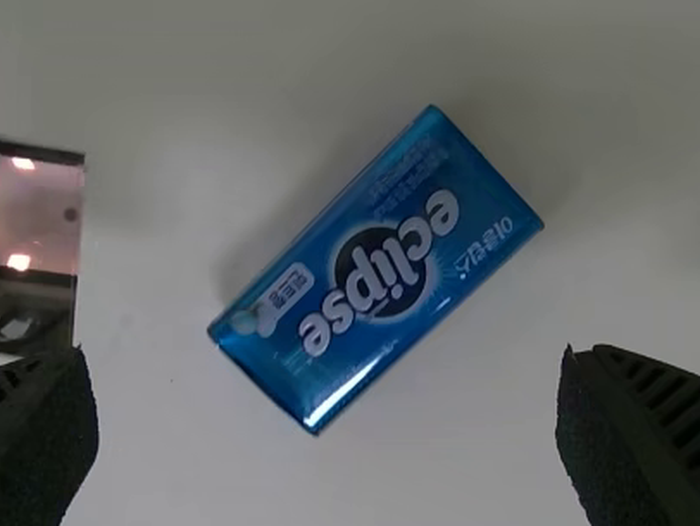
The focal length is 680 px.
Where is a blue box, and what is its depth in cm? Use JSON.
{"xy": [426, 225], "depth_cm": 15.7}
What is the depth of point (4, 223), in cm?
18.2
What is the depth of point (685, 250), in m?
0.177
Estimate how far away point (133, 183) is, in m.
0.179
